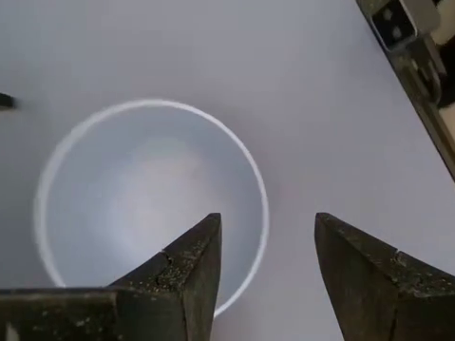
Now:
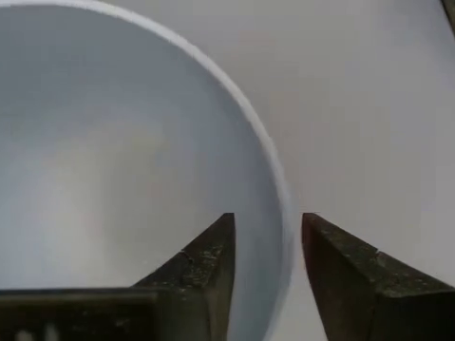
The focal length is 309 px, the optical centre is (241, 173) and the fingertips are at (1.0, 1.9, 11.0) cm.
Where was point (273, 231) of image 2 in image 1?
[256, 231]
